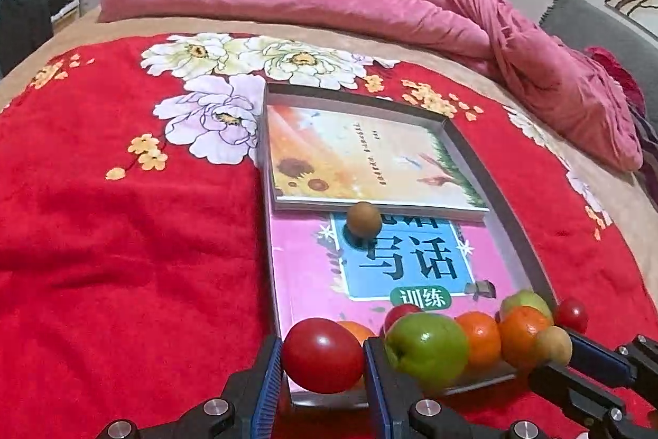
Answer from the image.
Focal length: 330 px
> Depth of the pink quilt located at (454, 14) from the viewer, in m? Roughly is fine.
About 0.59 metres
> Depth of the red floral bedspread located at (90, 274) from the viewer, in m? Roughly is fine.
About 0.18 metres
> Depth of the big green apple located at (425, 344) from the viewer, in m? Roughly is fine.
About 0.14 metres
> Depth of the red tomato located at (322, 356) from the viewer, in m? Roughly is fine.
About 0.11 metres
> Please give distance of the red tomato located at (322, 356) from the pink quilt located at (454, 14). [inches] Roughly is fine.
About 34 inches
